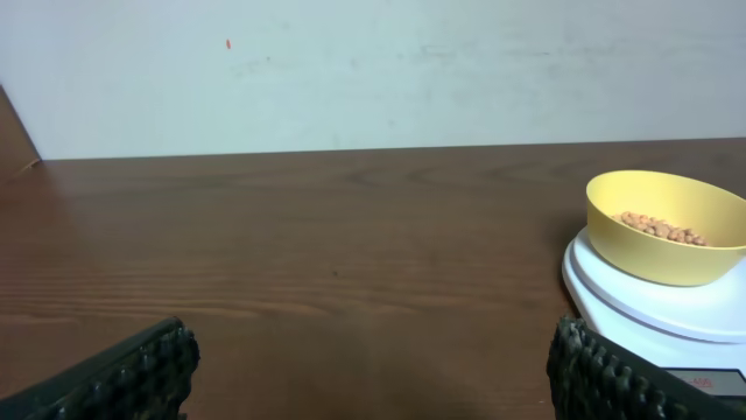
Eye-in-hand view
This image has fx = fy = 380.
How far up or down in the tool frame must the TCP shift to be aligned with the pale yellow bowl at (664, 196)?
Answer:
down 63 mm
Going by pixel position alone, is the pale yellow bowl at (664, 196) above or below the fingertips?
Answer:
above
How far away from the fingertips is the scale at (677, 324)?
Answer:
268 mm
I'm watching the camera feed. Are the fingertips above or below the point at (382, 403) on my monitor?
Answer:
above
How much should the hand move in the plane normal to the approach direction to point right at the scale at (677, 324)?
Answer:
right 209 mm, down 112 mm
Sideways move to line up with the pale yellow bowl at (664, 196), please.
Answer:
right 258 mm
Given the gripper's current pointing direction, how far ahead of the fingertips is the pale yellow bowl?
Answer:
236 mm
